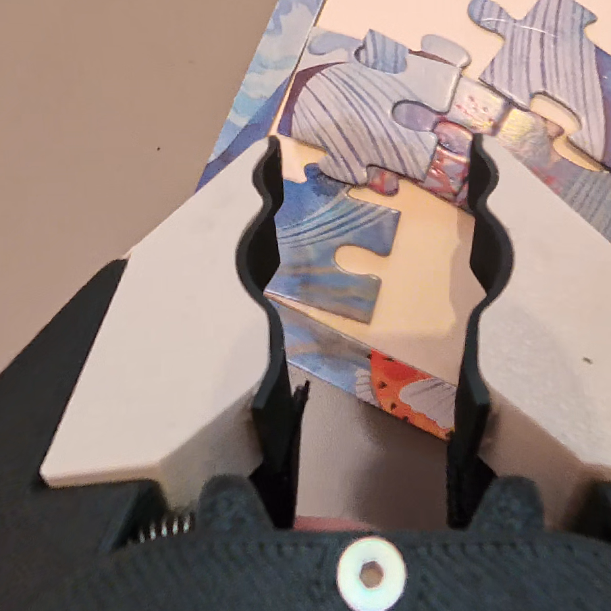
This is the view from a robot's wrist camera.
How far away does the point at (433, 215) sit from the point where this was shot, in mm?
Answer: 151
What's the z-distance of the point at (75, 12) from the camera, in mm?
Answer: 171
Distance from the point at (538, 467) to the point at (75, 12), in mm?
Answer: 185
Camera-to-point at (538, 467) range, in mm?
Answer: 67
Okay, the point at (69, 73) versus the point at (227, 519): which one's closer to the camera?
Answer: point at (227, 519)
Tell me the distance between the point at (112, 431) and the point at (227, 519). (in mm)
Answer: 19
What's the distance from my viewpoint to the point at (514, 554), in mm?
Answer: 54
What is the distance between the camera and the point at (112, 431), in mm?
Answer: 73
